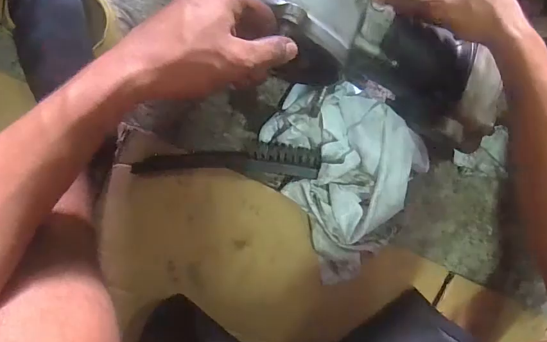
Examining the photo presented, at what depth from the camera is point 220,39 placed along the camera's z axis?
0.233m

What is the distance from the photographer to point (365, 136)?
1.439ft

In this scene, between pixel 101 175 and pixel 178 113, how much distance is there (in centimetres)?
11.8

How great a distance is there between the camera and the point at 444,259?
0.523 m

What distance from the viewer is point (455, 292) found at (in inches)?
20.30

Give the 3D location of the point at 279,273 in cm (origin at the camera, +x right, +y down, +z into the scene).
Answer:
(0.6, 12.7, 48.4)

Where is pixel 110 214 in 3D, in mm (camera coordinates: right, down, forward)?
(-198, 46, 447)

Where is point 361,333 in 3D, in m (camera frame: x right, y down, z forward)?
(0.116, 0.219, 0.491)

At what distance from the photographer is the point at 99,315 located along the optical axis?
0.711 ft

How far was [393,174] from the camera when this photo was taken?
1.472ft

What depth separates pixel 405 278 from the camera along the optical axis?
0.516 m

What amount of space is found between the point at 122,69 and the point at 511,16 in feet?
0.944

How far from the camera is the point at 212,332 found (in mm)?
415

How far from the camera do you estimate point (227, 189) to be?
0.473m
